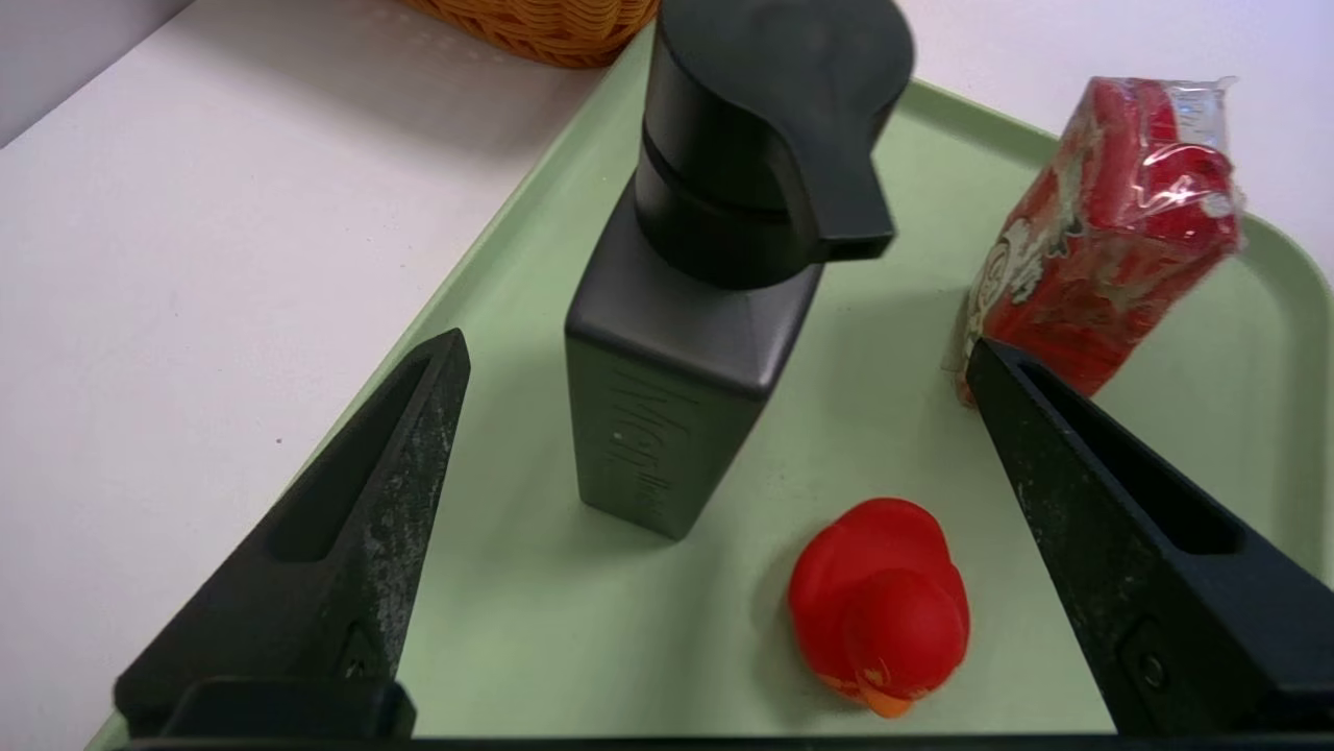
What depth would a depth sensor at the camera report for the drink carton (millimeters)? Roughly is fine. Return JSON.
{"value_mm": 136}
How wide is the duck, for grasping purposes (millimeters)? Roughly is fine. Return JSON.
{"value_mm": 44}
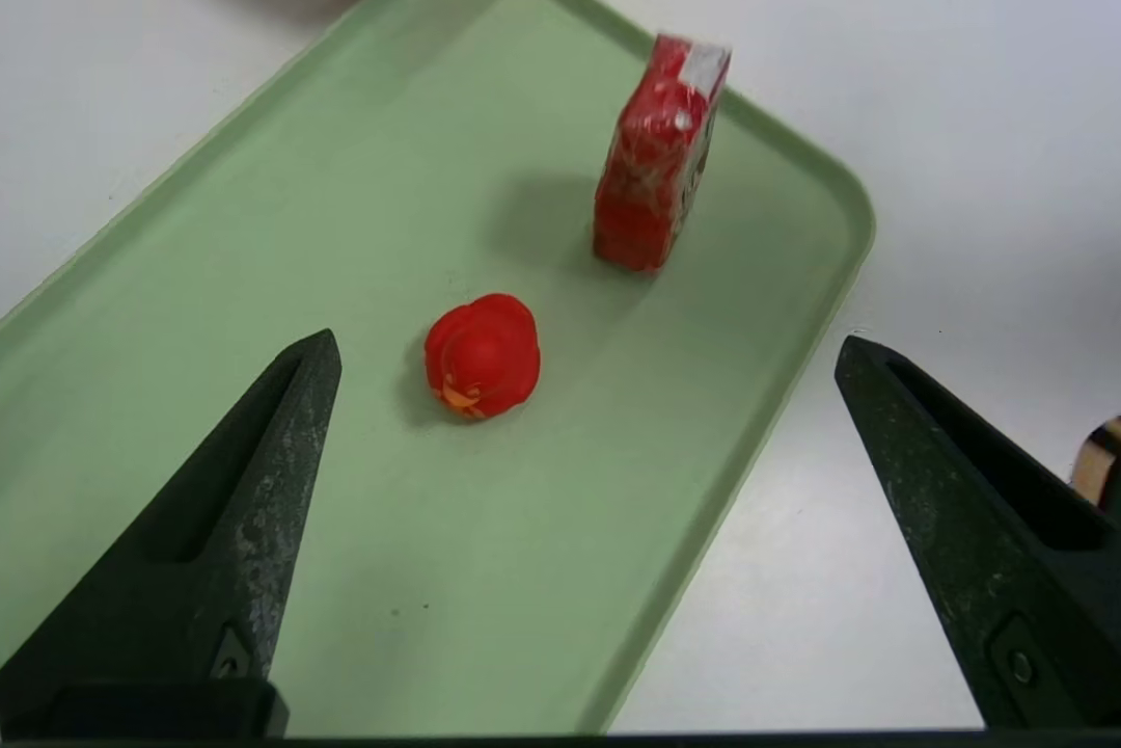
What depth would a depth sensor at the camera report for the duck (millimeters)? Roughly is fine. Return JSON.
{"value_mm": 241}
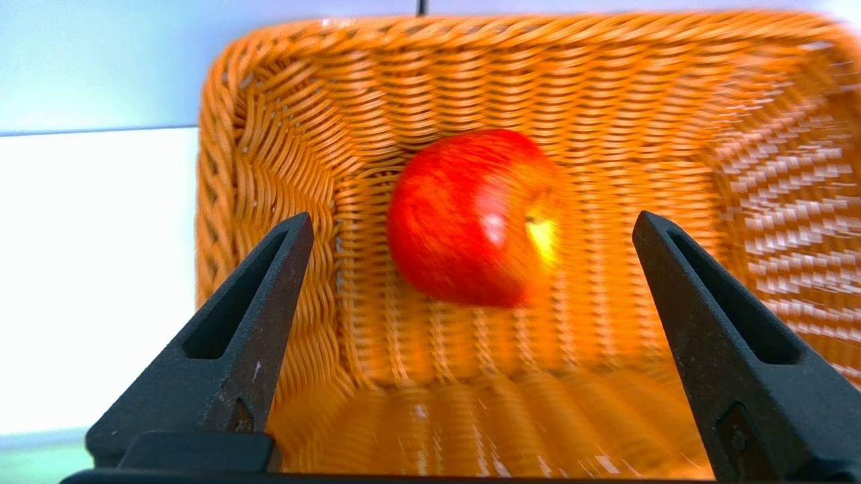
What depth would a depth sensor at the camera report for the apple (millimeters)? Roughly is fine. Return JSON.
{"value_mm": 167}
